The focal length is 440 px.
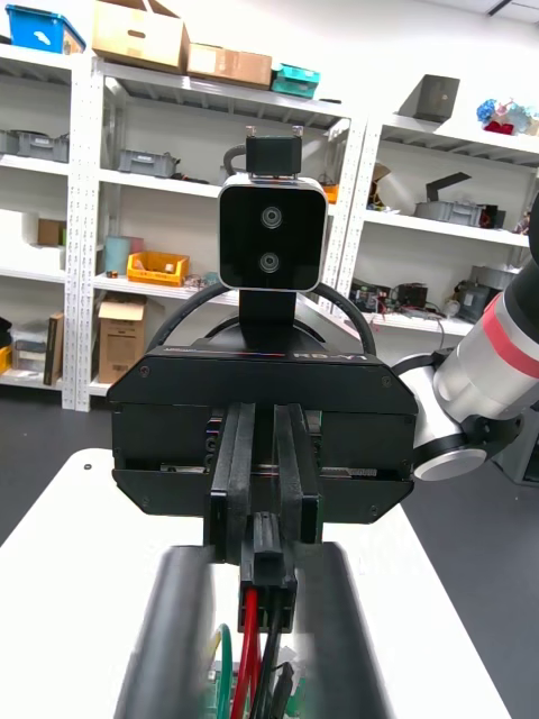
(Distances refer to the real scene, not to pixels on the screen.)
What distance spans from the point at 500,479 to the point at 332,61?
2830 mm

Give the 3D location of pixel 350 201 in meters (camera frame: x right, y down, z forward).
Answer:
(0.497, -0.913, 2.566)

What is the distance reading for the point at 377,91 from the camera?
270.1cm

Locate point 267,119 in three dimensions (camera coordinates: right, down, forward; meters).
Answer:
(0.013, -1.560, 2.864)

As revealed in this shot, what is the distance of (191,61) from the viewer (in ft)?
7.12

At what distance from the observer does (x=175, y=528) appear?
0.80m

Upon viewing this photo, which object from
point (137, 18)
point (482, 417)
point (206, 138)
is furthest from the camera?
point (206, 138)

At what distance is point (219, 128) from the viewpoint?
2.85 metres

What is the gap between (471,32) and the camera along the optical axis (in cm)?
266.3

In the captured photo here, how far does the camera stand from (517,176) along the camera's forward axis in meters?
3.04

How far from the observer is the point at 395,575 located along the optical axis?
2.518 ft

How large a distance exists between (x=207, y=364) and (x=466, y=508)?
267.3cm

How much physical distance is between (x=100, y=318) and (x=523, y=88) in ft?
9.93

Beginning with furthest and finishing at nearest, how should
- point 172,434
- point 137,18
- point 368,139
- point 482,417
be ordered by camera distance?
point 368,139, point 137,18, point 482,417, point 172,434

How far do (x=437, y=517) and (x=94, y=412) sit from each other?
2088mm

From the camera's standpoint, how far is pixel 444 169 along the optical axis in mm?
2984

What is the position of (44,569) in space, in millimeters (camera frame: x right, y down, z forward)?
(-337, 322, 664)

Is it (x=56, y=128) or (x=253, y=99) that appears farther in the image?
(x=56, y=128)

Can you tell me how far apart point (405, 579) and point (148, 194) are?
2803mm

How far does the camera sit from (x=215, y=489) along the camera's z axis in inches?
4.61

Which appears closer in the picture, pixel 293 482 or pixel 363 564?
pixel 293 482

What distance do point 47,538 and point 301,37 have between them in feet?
9.64
